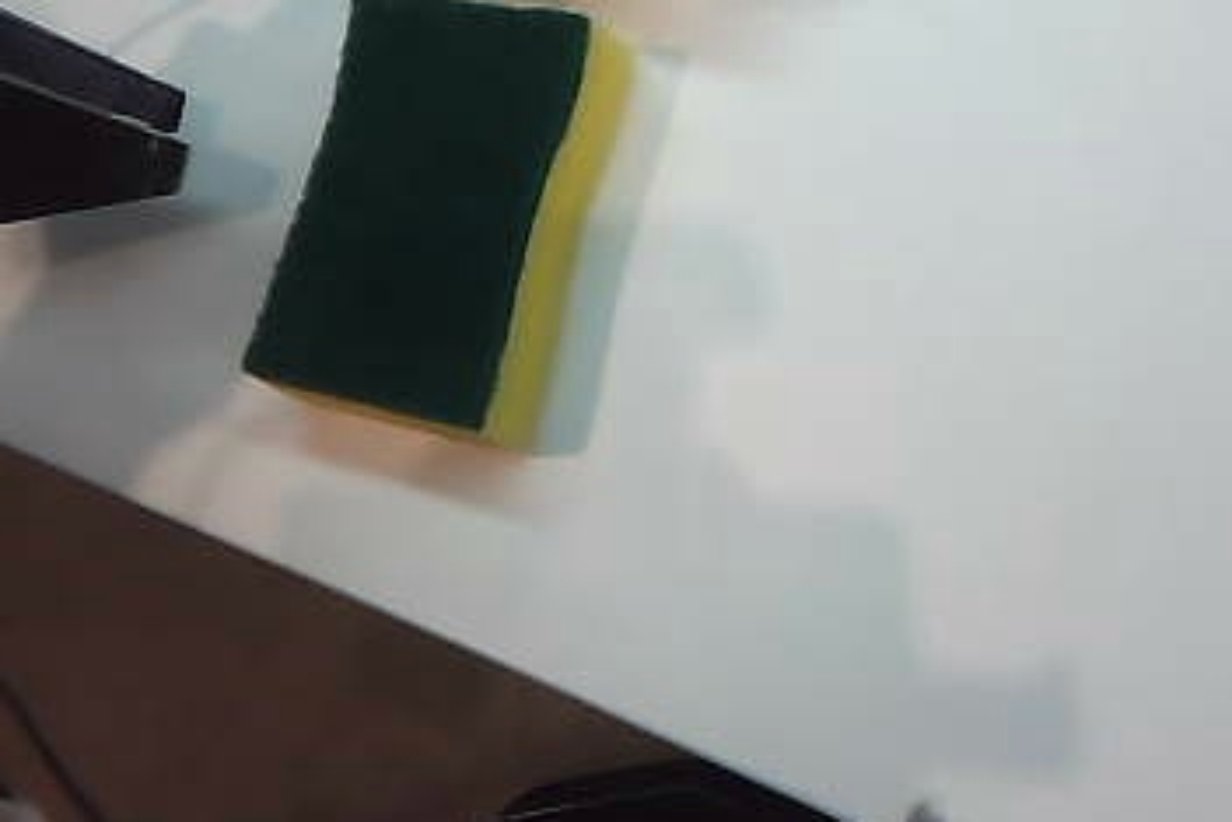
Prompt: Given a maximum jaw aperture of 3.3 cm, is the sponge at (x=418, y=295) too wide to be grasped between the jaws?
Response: Yes.

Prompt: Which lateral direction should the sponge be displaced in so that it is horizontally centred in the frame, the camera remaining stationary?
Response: Right.

